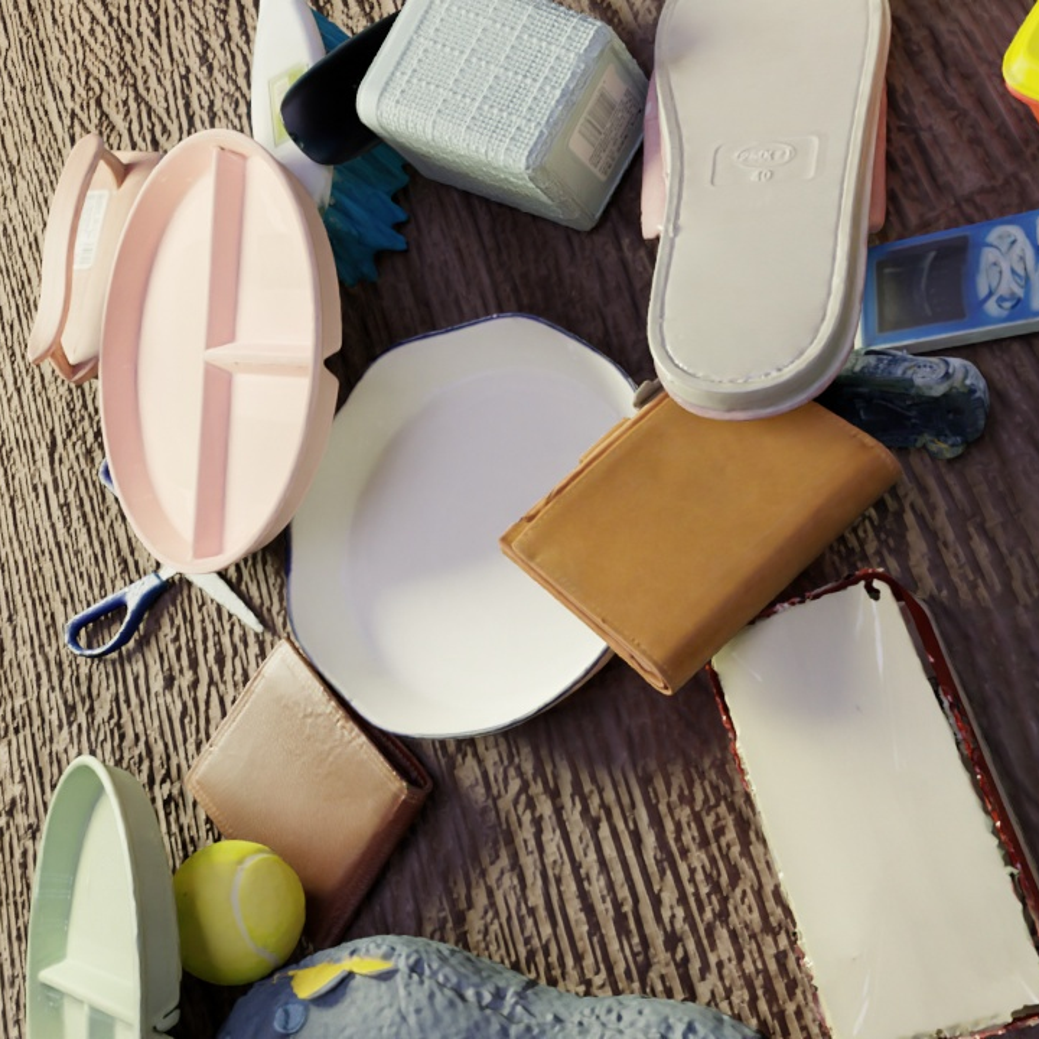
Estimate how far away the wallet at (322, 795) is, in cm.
65.9
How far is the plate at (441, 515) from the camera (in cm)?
63.4
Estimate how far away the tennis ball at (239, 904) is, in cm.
61.3
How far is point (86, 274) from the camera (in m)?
0.77
